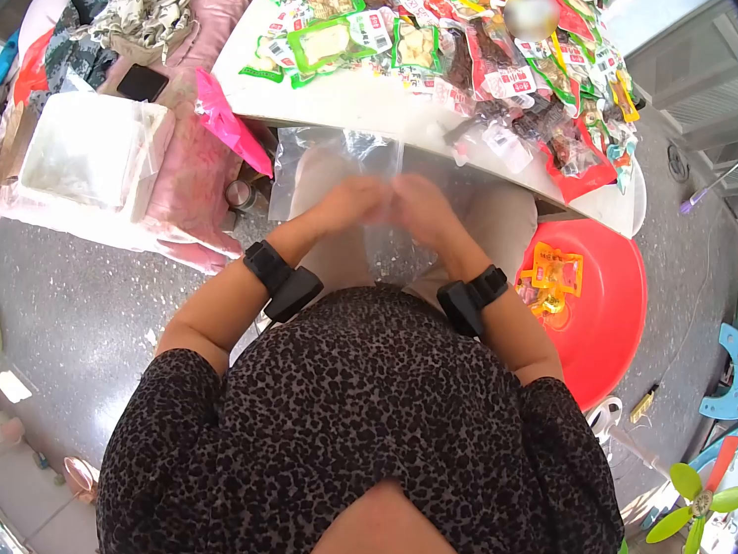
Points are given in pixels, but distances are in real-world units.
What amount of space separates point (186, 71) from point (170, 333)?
49.6cm

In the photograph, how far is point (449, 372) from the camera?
0.220 m

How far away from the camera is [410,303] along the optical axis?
1.345 ft

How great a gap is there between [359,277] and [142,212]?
15.55 inches

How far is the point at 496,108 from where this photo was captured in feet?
1.140

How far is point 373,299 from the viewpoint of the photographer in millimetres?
403

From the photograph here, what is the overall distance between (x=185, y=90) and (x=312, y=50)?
27.7cm

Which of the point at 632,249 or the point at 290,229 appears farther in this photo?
the point at 632,249

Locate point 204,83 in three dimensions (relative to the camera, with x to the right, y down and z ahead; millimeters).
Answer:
(-264, -315, 362)

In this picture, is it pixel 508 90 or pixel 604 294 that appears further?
pixel 604 294

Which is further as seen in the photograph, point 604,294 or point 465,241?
point 604,294

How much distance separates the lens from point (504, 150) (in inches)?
14.89

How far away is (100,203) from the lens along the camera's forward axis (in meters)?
0.353

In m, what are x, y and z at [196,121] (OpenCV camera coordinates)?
(-0.322, -0.293, 0.447)

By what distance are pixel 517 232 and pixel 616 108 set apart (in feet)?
1.198

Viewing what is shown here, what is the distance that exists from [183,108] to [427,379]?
0.582m

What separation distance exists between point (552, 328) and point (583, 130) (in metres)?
0.741

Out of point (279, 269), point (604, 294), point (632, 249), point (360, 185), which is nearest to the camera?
point (279, 269)

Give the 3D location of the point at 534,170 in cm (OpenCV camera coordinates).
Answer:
(24.9, -15.8, 38.4)

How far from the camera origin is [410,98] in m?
0.376

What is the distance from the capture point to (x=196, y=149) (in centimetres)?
47.4

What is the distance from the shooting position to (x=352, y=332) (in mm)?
254

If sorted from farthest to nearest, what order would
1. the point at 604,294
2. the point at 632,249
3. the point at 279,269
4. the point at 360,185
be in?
the point at 604,294, the point at 632,249, the point at 360,185, the point at 279,269
